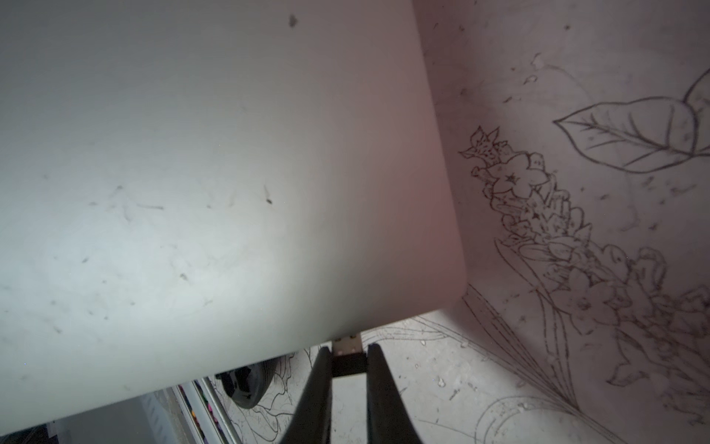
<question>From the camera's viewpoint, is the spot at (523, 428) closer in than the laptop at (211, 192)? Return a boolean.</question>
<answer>false</answer>
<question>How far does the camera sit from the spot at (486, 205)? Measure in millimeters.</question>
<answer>117 mm</answer>
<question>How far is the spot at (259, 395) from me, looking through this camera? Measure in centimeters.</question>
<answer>16.0 cm</answer>
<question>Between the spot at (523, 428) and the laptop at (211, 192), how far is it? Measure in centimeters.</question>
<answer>15.7 cm</answer>
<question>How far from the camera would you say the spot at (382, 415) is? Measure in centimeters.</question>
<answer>6.3 cm</answer>
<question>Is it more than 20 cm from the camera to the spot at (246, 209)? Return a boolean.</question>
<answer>false</answer>
